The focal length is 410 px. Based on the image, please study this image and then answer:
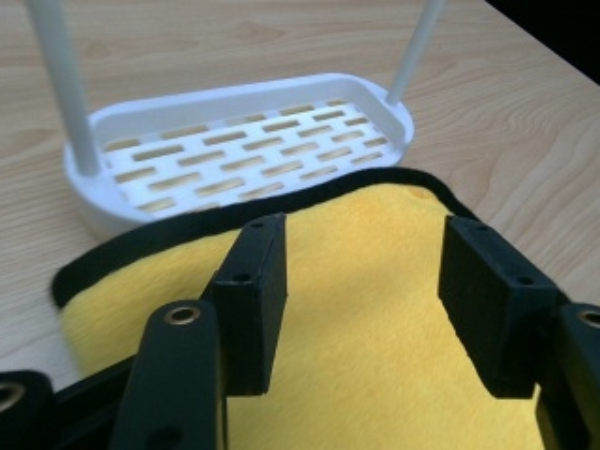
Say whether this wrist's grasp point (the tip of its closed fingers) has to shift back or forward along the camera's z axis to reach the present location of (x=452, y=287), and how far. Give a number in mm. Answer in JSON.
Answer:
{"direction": "back", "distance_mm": 19}

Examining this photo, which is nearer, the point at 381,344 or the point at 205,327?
the point at 205,327

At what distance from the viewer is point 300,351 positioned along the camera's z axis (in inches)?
5.63

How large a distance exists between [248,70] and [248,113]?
0.062 m

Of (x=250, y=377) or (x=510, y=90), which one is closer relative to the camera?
(x=250, y=377)

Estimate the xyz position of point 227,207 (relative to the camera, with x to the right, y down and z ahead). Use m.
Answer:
(-0.025, -0.006, 0.146)

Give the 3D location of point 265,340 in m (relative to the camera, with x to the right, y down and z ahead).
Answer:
(-0.006, 0.022, 0.076)

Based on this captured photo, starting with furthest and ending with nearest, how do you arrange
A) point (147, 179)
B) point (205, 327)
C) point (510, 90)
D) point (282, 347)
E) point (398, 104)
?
point (510, 90)
point (398, 104)
point (147, 179)
point (282, 347)
point (205, 327)

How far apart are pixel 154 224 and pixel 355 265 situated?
0.080 meters

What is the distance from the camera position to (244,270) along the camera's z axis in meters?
0.077

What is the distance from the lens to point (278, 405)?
0.431 feet

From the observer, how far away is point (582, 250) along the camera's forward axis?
8.94 inches

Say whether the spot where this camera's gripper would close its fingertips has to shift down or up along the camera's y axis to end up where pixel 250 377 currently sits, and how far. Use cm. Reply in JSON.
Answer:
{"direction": "down", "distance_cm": 2.1}

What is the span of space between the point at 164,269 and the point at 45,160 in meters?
0.096

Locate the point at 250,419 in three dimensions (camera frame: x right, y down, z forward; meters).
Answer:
(-0.015, 0.061, 0.128)

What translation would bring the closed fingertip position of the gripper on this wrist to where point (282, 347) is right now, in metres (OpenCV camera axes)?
(-0.023, 0.035, 0.030)

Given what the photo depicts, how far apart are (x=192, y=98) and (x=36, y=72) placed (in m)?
0.089

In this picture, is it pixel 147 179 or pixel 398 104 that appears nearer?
pixel 147 179

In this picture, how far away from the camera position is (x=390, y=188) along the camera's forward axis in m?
0.196

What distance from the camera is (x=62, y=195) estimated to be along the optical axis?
6.78 inches

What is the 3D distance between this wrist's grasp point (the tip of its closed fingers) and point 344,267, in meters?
0.055

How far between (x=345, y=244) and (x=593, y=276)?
0.498 feet

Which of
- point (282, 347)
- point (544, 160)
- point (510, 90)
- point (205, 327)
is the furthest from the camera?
point (510, 90)

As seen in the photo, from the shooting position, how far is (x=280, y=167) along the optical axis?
0.194 m

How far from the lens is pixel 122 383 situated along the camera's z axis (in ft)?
0.220

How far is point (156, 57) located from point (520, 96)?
278mm

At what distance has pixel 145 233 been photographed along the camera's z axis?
133 millimetres
